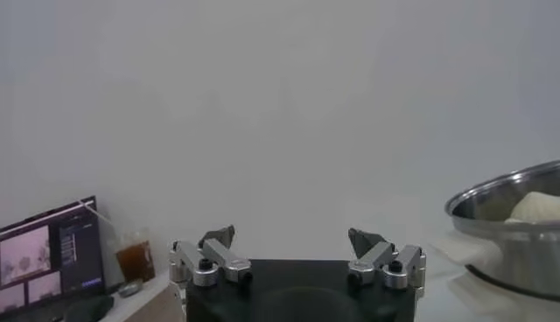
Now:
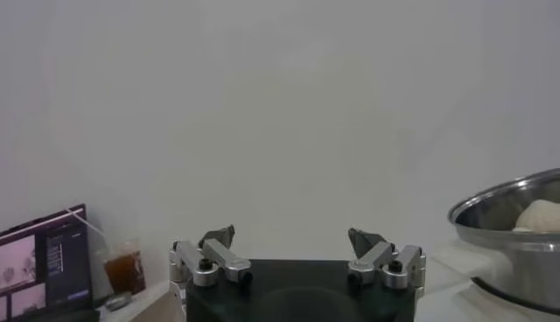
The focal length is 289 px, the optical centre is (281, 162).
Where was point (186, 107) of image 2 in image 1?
[192, 101]
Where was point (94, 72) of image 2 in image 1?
[101, 67]
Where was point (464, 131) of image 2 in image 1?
[464, 124]
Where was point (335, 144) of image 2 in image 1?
[337, 138]
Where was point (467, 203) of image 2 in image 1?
[464, 195]
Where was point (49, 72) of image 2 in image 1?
[57, 67]
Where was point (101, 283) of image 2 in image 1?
[113, 271]
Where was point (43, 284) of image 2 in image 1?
[58, 272]
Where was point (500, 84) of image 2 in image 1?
[500, 78]
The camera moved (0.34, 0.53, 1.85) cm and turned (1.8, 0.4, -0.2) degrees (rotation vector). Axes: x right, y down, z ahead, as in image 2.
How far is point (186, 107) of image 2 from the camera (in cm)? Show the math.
Same point in image 1: (192, 101)
Lens distortion: small
Without the rotation = (192, 101) rotated by (-1.8, -0.4, 0.2) degrees = (191, 110)
Parallax in x = 191 − 186 = 5 px, too small to triangulate
Depth ≈ 71.5 cm
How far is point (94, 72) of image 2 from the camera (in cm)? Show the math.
Same point in image 1: (101, 67)
Lens distortion: small
Without the rotation = (101, 67) rotated by (-1.8, -0.4, 0.2) degrees = (100, 76)
Parallax in x = 100 − 94 = 6 px, too small to triangulate
Depth ≈ 74.7 cm
